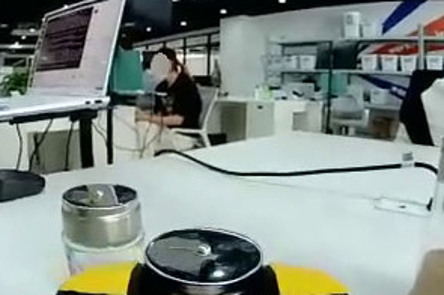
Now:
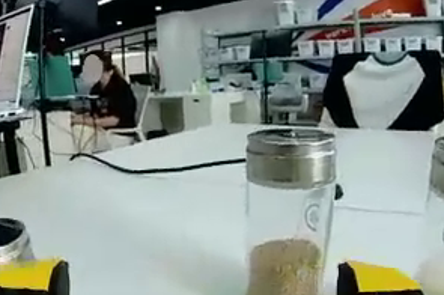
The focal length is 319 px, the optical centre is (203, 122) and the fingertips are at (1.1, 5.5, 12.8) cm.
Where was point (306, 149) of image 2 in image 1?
out of view
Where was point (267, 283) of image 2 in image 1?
[439, 289]
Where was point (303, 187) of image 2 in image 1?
out of view
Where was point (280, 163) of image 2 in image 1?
out of view
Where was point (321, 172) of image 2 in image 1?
out of view
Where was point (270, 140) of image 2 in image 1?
out of view
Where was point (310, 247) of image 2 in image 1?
out of view
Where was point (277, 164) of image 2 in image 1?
out of view
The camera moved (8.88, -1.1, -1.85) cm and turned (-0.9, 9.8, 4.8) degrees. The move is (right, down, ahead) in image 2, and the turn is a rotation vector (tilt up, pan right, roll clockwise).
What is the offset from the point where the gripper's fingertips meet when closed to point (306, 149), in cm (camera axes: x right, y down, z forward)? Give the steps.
In image 1: out of view, so can't triangulate
Depth ≈ 15.9 cm
Right of the camera ≈ 5.4 cm
Down from the camera ≈ 1.4 cm
From the fingertips = (right, down, depth) - fingertips = (5.4, 1.4, 15.9) - (1.1, 5.5, 12.8) = (4.3, -4.1, 3.1) cm
Would the fingertips close on that exact spot? no
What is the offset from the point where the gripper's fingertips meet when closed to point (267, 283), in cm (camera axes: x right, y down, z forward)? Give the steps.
In image 1: (439, 289)
Lens distortion: too large to triangulate
Depth ≈ 17.5 cm
Right of the camera ≈ 3.9 cm
Down from the camera ≈ 9.9 cm
From the fingertips = (right, down, depth) - fingertips = (3.9, 9.9, 17.5) - (1.1, 5.5, 12.8) = (2.8, 4.4, 4.7) cm
Would the fingertips close on that exact spot? no
